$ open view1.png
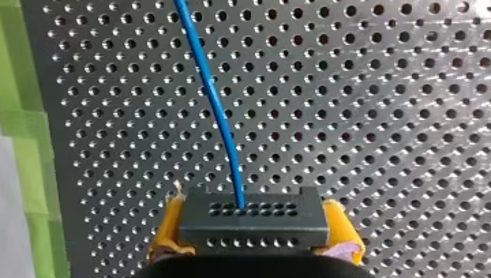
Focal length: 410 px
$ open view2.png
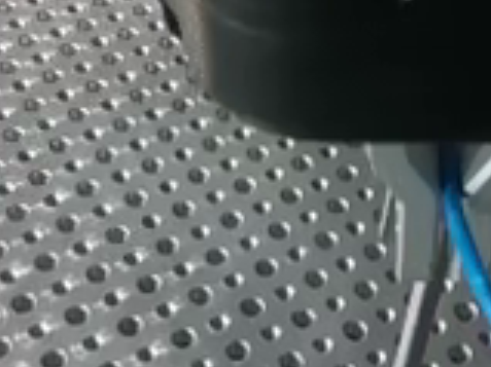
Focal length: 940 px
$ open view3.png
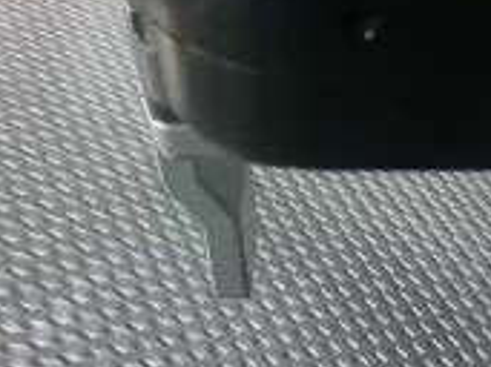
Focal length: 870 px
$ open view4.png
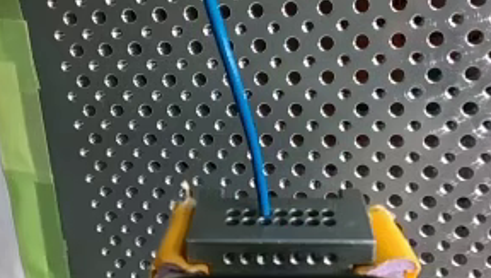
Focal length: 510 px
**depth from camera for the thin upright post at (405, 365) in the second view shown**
28.0 cm

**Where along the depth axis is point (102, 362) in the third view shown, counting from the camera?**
50.4 cm

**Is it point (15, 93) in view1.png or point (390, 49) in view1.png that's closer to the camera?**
Point (390, 49) in view1.png

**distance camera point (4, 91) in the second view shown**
43.6 cm

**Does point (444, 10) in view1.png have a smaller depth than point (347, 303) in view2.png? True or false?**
True

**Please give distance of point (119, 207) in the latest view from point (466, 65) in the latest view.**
25.0 cm

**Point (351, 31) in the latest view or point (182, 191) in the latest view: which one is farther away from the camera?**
Point (182, 191) in the latest view

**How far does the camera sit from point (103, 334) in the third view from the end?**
34.7 cm

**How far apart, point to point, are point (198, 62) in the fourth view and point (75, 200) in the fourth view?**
14.6 cm

